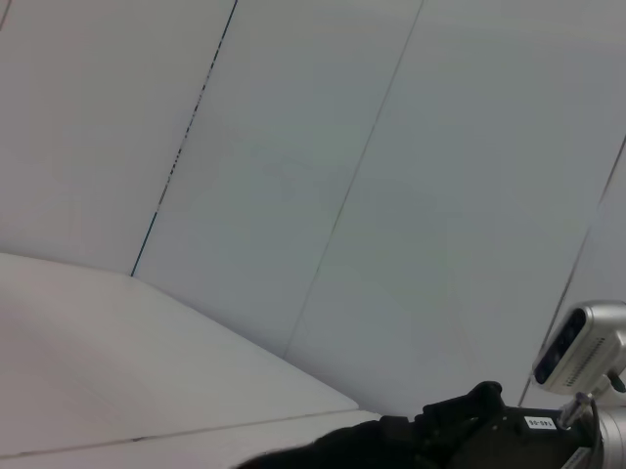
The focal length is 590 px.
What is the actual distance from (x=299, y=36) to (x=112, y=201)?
452 millimetres

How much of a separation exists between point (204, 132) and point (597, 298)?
731mm

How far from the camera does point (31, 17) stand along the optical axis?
2.973 ft

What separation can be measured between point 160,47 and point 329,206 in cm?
42.1

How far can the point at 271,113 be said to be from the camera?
3.543 feet

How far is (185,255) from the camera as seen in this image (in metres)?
1.12

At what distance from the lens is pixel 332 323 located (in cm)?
97.0

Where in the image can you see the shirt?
(323, 452)

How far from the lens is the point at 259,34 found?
1116 millimetres

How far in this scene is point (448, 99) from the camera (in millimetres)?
932

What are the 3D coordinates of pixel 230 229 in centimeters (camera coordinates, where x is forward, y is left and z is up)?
(108.6, 13.9, 1.7)

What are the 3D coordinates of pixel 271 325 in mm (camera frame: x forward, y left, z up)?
(1021, 60, -150)

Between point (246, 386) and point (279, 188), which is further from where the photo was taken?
point (279, 188)

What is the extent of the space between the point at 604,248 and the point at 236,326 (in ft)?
1.96

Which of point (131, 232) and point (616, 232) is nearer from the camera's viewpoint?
point (616, 232)

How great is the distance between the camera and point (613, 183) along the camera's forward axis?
81.0cm

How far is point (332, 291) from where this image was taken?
97.8cm
